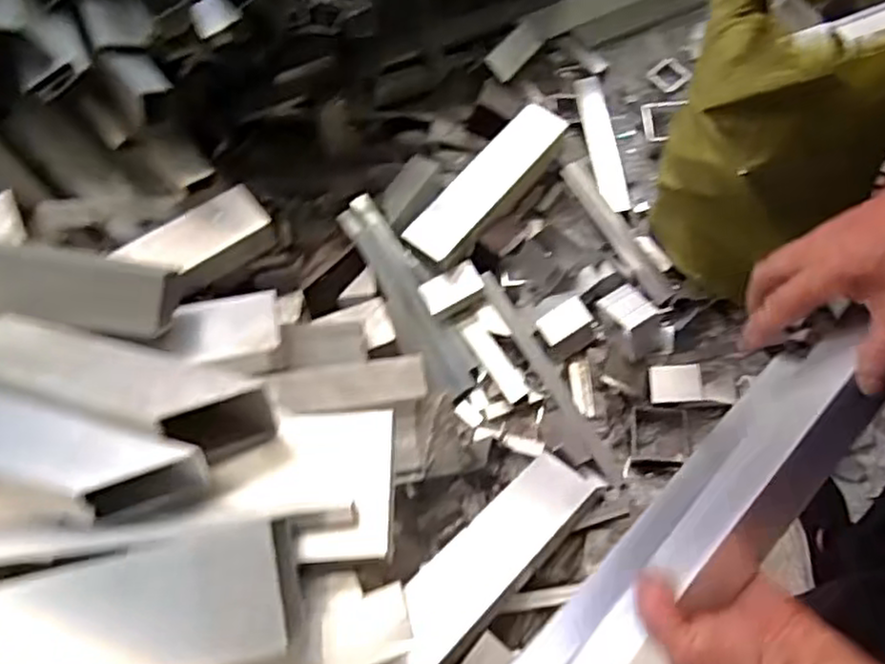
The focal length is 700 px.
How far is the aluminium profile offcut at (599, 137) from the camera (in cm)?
161.7
